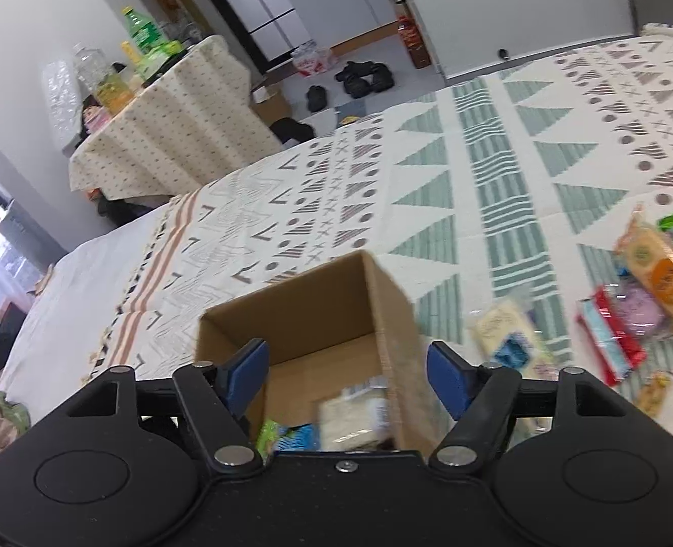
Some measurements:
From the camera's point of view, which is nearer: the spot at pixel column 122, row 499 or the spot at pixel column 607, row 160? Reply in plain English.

the spot at pixel column 122, row 499

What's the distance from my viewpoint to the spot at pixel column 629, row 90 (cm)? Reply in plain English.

Around 33.8 cm.

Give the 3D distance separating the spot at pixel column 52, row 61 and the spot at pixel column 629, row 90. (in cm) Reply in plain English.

I'd say 218.1 cm.

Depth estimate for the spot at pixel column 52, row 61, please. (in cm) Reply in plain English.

Around 125.3 cm.

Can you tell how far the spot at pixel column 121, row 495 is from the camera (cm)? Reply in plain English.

Maybe 4.3 cm.

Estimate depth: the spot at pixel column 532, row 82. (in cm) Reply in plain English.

The camera is 45.0 cm from the spot at pixel column 532, row 82.

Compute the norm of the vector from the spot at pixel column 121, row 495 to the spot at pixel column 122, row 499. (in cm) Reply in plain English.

Roughly 0.1 cm.

